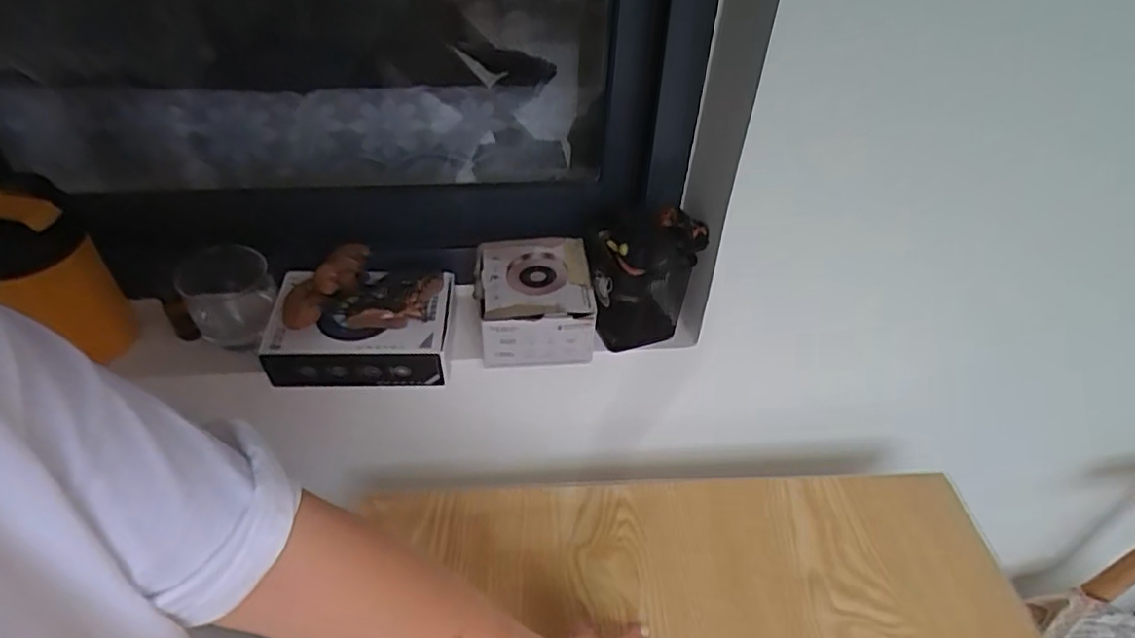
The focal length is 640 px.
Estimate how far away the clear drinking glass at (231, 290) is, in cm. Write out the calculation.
Edge pixels: (227, 244), (227, 349)
True span ~ 9.1 cm
Apparent span = 349 - 244 = 105 px
Distance = focal length * true span / apparent span = 640 * 9.1 / 105 = 55.5 cm
